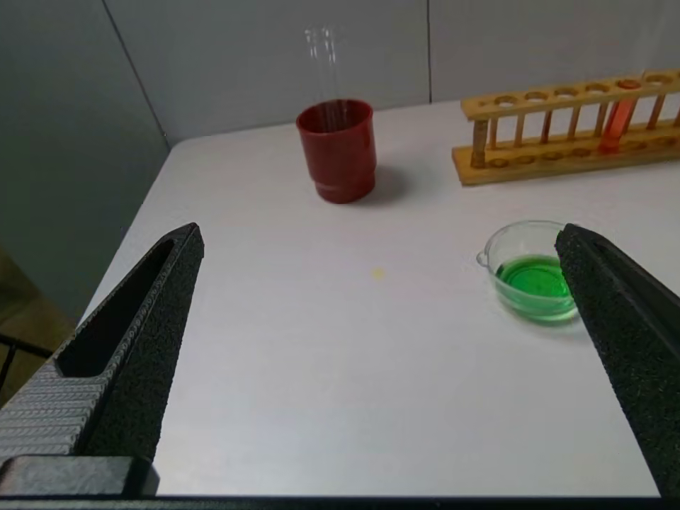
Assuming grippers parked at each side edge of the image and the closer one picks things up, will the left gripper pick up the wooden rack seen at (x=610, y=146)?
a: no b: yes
a
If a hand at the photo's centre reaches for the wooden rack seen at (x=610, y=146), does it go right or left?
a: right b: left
a
